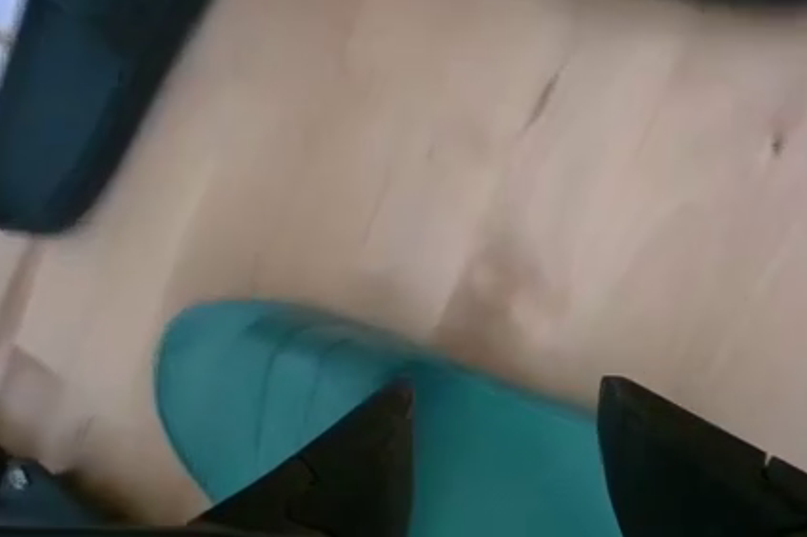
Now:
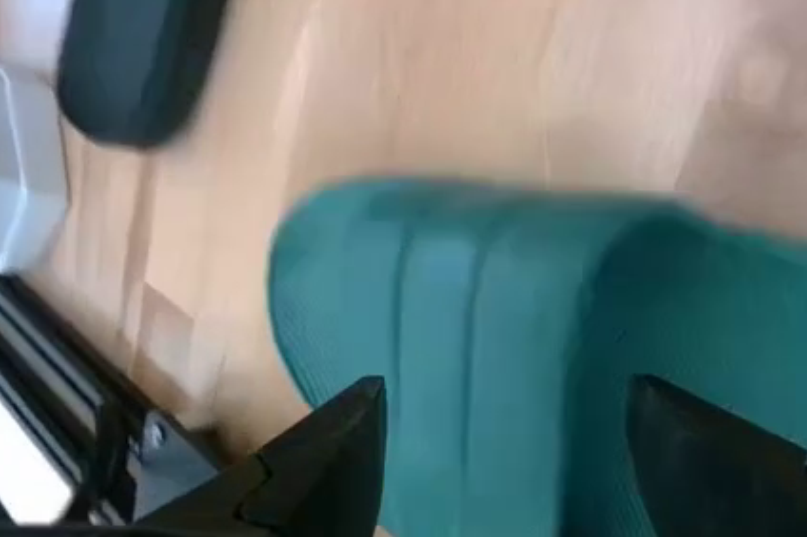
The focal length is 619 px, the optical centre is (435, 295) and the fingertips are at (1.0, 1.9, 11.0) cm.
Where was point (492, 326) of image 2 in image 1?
[322, 416]
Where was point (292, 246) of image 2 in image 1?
[182, 337]
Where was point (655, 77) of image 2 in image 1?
[430, 263]
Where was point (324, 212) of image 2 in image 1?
[215, 315]
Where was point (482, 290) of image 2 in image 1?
[318, 391]
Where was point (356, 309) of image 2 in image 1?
[233, 397]
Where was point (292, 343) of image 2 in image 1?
[172, 413]
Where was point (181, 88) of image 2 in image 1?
[84, 198]
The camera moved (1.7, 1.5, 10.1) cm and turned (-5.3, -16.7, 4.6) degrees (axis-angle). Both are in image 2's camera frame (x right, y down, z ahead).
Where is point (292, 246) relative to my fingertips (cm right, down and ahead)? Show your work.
In image 1: (182, 337)
Lens distortion: small
Without the rotation = (182, 337) rotated by (5.3, 16.7, -4.6) degrees = (377, 290)
Disparity in x = 377 - 292 = 85 px
Pixels from centre = 377 - 435 = -58 px
Depth = (focal length · move right - pixels from centre · move ahead) / disparity = (619 · 1.7 - (-58) · 10.1) / 85 = (1052.3 - (-585.8)) / 85 = 1638.1 / 85 = 19.3 cm
Right of the camera = (x - centre x) · depth / focal length = (292 - 435) · 19.3 / 619 = -4.5 cm
Down from the camera = (y - centre y) · depth / focal length = (246 - 295) · 19.3 / 619 = -1.5 cm
From the fingertips = (right, down, depth) - fingertips = (-4.5, -1.5, 19.3) - (1.0, 1.9, 11.0) = (-5.5, -3.4, 8.3) cm
If I closed now, would that point be between the fingertips? no
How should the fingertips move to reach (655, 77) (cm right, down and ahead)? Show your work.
In image 1: (430, 263)
Lens distortion: small
Without the rotation = (430, 263) rotated by (5.3, 16.7, -4.6) degrees = (611, 195)
Disparity in y = 195 - 77 = 118 px
Pixels from centre = 195 - 295 = -100 px
Depth = (focal length · move down - pixels from centre · move ahead) / disparity = (619 · 1.5 - (-100) · 10.1) / 118 = (928.5 - (-1010)) / 118 = 1938.5 / 118 = 16.4 cm
Right of the camera = (x - centre x) · depth / focal length = (655 - 435) · 16.4 / 619 = 5.8 cm
Down from the camera = (y - centre y) · depth / focal length = (77 - 295) · 16.4 / 619 = -5.8 cm
From the fingertips = (right, down, depth) - fingertips = (5.8, -5.8, 16.4) - (1.0, 1.9, 11.0) = (4.8, -7.7, 5.4) cm
If I closed now, would that point be between the fingertips? no
